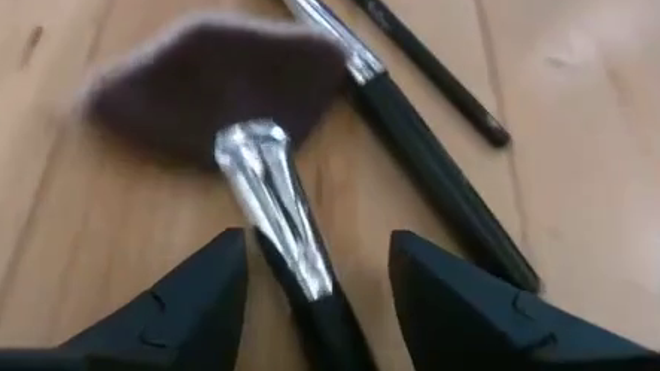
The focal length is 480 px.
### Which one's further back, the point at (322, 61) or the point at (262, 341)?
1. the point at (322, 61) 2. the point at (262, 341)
1.

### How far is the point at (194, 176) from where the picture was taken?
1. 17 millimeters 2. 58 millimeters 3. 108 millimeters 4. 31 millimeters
3.

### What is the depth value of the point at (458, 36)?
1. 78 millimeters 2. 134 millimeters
2.

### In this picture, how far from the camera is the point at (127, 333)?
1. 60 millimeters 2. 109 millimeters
1.

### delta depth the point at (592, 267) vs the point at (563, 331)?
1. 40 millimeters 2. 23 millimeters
1.

